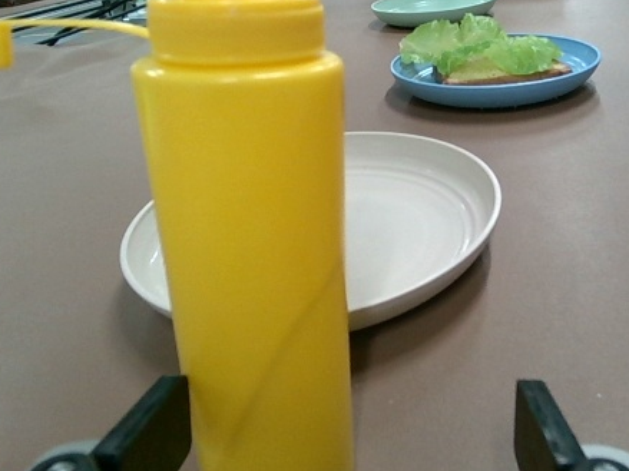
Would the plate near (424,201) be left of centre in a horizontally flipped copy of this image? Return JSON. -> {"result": "yes"}
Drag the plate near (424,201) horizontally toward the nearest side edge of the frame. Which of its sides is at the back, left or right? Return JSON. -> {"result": "left"}
